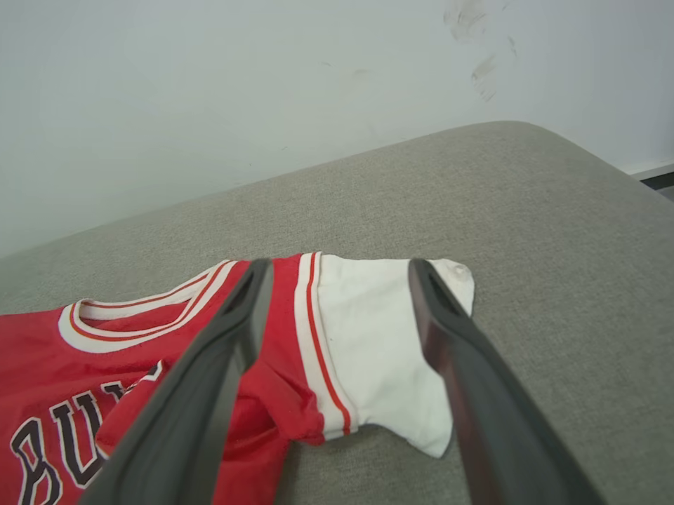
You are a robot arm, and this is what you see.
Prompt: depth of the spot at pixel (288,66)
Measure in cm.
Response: Roughly 54.3 cm.

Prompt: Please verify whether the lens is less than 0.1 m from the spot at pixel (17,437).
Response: No.

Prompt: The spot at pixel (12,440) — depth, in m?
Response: Roughly 0.218 m.

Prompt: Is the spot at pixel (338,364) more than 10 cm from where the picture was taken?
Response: Yes.

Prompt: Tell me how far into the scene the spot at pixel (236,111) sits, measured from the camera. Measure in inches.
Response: Roughly 22.7 in.

